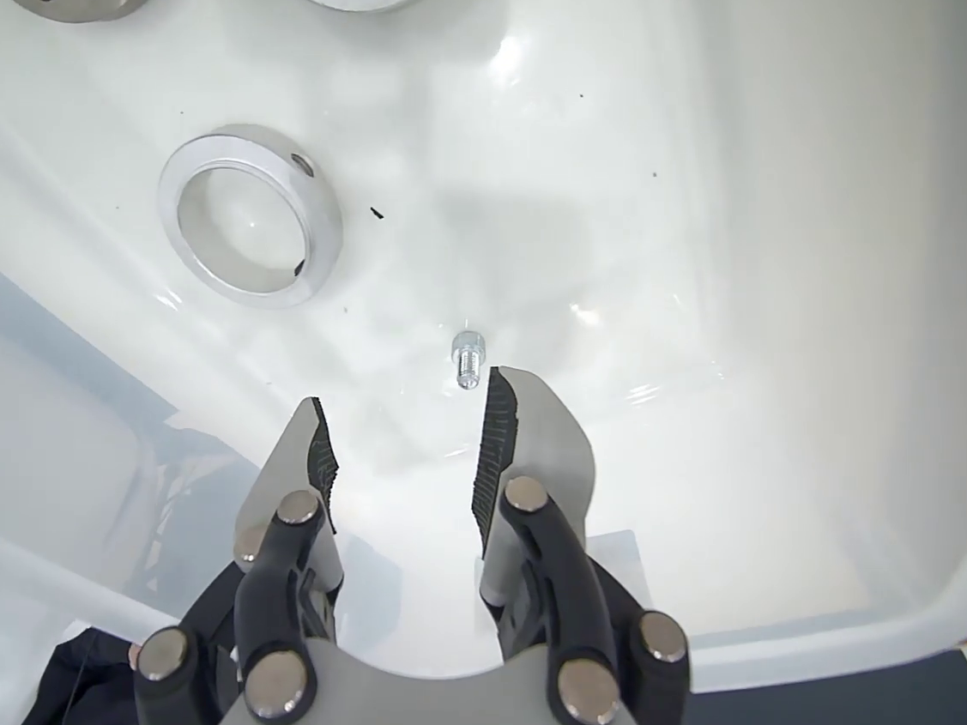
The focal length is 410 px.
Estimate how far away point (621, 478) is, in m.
0.203
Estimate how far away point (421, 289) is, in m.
0.139
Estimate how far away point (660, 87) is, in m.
0.095
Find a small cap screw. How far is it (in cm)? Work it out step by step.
Position in the image: (464, 359)
Endpoints: (468, 329), (468, 389)
Size in pixels = 389 - 329 = 60 px
True size ≈ 2.2 cm
Depth = focal length × true size / size in pixels = 410 × 2.2 / 60 = 15.0 cm
